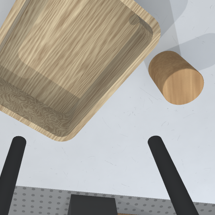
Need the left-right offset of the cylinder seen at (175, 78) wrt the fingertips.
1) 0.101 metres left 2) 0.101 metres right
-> 2) 0.101 metres right
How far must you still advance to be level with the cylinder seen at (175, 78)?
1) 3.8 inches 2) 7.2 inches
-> 1) 3.8 inches
